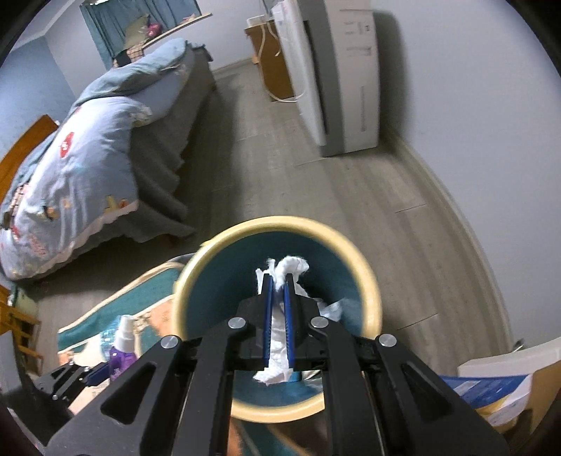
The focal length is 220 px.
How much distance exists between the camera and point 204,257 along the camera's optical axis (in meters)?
0.290

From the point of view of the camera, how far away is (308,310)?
0.087 metres

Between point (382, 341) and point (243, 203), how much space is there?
674mm

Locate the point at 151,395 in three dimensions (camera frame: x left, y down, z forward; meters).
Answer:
(0.034, 0.044, 0.037)

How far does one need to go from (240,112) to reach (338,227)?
0.992 metres

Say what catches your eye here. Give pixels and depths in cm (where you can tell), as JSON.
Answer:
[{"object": "bin", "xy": [368, 281], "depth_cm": 21.8}, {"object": "tissue", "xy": [292, 266]}]

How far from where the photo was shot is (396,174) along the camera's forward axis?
24.53 inches

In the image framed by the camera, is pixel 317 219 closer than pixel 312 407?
No

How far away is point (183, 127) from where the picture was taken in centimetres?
81.5

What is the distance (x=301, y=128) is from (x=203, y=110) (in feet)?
2.856

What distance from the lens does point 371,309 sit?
0.201 m

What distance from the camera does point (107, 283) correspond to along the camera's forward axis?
666mm

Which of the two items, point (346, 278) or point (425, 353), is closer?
point (346, 278)

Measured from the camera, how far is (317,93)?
1.760ft

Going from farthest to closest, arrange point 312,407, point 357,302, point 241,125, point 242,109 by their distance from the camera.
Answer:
point 242,109, point 241,125, point 357,302, point 312,407

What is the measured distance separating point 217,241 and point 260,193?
43.5 cm

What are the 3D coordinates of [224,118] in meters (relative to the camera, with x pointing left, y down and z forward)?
(0.323, -0.681, 1.159)

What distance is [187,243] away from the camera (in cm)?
66.9
